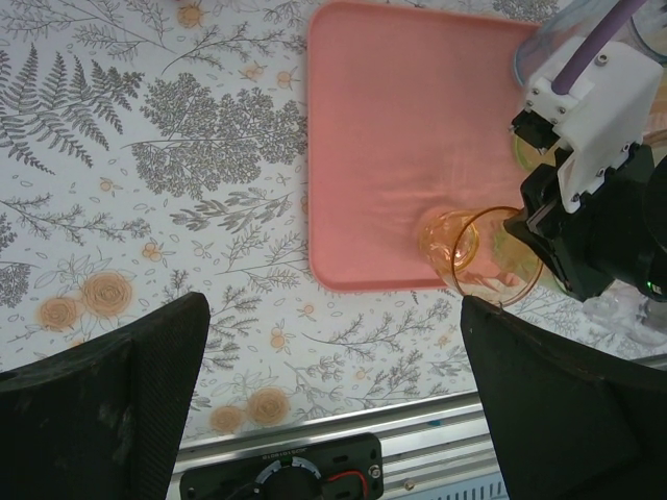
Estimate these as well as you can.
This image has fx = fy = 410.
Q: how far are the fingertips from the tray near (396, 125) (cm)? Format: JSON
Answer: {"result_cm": 29.3}
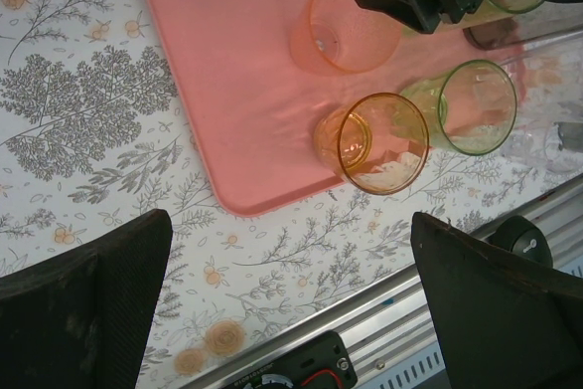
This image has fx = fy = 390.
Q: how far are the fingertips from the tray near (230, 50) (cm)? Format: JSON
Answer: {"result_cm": 25.8}
